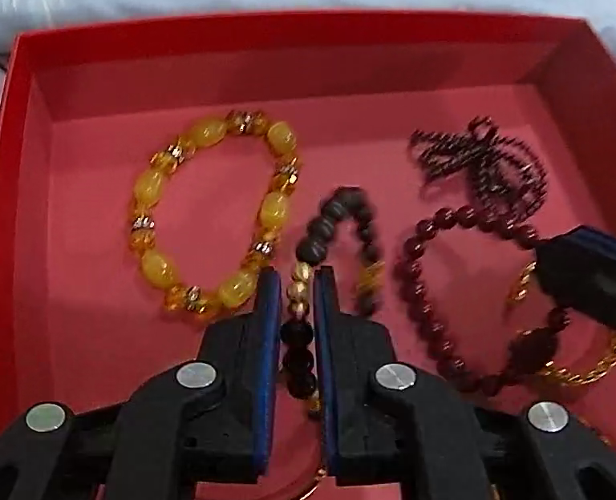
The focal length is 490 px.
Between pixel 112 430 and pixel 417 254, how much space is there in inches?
5.02

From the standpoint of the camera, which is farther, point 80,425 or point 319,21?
point 319,21

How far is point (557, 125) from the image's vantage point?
8.48 inches

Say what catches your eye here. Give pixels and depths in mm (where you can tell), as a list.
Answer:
- dark red bead bracelet (423, 296)
- dark red bead necklace (488, 159)
- red tray (8, 191): 121 mm
- amber bracelet (213, 216)

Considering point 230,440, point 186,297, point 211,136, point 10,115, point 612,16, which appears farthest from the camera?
point 612,16

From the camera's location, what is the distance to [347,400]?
7.9 cm

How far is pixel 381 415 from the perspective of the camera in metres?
0.08

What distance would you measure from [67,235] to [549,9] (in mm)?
240

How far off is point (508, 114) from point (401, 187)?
7.3 cm

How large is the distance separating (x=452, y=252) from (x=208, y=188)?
0.307ft

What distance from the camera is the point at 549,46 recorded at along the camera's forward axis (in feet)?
0.65

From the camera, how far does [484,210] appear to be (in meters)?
0.19

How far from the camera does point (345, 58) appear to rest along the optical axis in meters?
0.18

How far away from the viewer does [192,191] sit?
17.1cm

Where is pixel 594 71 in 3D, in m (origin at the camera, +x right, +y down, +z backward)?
(0.132, -0.075, -0.186)

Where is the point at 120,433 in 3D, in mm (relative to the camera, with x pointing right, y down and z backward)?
(-28, 29, -69)

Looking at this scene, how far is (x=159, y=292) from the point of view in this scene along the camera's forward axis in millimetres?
157

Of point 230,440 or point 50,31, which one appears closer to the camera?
point 230,440
